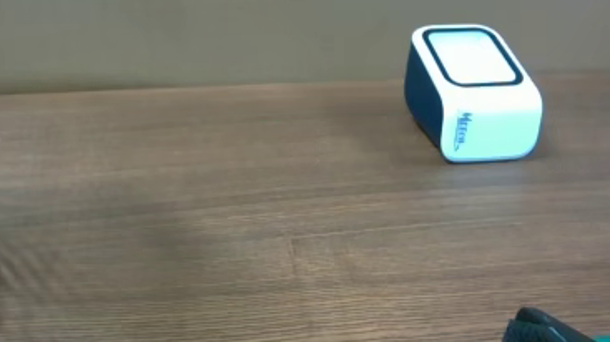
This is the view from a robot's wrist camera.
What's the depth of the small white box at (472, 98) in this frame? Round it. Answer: 18 inches
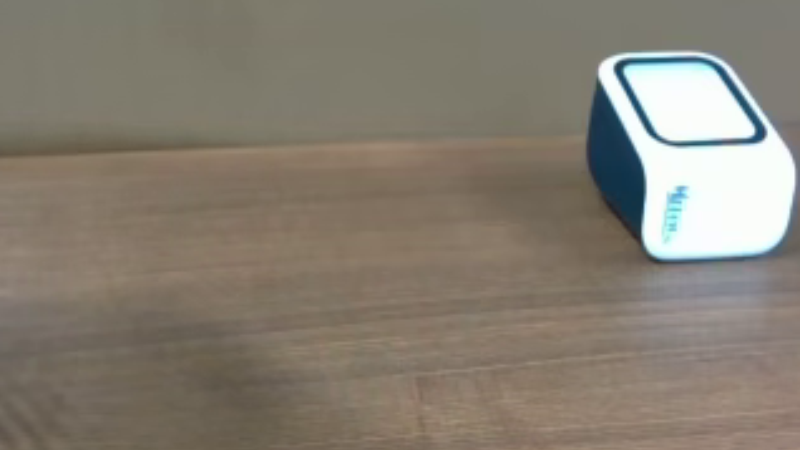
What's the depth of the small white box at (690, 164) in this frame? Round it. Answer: 18 inches
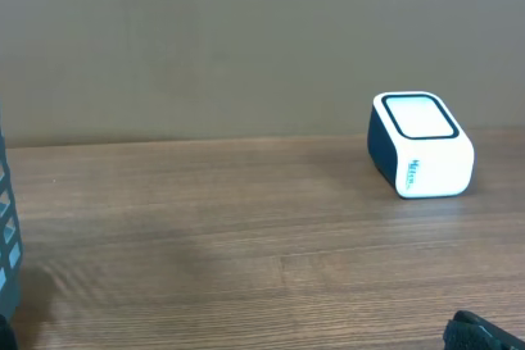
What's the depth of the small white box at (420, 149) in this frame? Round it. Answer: 18 inches
